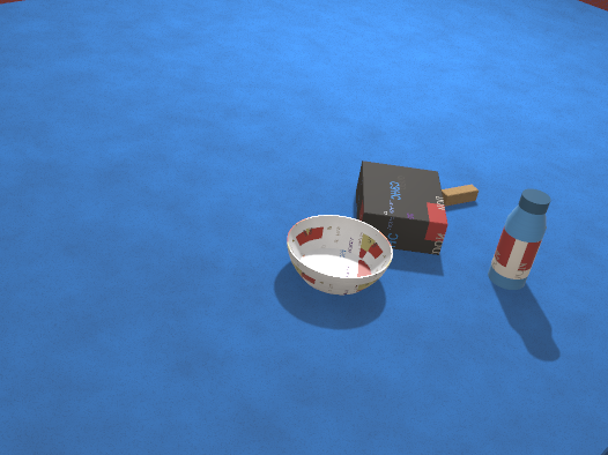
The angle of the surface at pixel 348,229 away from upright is 21 deg.
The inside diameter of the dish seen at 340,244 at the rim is 11.0 cm.
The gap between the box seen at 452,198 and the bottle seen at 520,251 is 12.5 cm.
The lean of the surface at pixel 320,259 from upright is 90 deg.
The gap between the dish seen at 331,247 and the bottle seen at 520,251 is 12.0 cm.
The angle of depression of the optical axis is 34 deg.
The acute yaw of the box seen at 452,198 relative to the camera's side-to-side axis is 28 deg.
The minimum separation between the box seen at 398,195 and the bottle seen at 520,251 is 5.8 cm.
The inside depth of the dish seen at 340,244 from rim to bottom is 3.3 cm.
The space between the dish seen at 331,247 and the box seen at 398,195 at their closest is 0.6 cm.
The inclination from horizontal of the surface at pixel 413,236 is 90 deg.
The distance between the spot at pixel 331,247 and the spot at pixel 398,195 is 10.4 cm.
